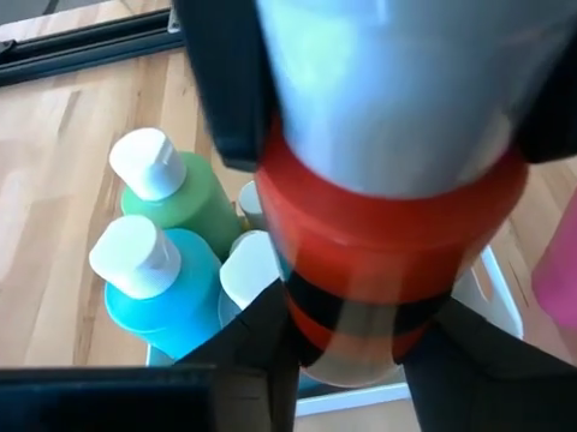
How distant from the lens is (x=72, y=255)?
0.370 meters

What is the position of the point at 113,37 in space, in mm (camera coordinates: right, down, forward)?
(-247, -253, 566)

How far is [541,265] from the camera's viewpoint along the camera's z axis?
0.250m

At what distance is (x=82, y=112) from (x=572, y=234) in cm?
52.0

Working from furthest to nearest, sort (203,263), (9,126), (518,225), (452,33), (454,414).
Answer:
(9,126) → (518,225) → (203,263) → (454,414) → (452,33)

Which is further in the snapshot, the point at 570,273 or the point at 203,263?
the point at 570,273

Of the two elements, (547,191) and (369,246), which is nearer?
(369,246)

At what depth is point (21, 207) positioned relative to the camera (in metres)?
0.421

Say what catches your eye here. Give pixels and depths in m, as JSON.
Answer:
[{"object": "green bottle", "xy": [183, 197], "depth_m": 0.189}, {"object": "teal bottle", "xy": [159, 288], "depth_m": 0.156}, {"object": "white tray", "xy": [499, 294], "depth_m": 0.197}]

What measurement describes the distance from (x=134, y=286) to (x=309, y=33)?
0.137 m

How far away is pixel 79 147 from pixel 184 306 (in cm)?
37.4

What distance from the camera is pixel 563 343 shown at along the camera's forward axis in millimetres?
243

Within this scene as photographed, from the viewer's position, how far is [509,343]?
0.208 feet

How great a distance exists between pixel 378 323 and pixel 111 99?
1.710ft

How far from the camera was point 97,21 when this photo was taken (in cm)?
60.3

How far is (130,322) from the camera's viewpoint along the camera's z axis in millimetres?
159

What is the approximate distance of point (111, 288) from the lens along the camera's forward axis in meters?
0.166

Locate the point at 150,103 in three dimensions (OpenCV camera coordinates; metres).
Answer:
(-0.164, -0.134, 0.476)
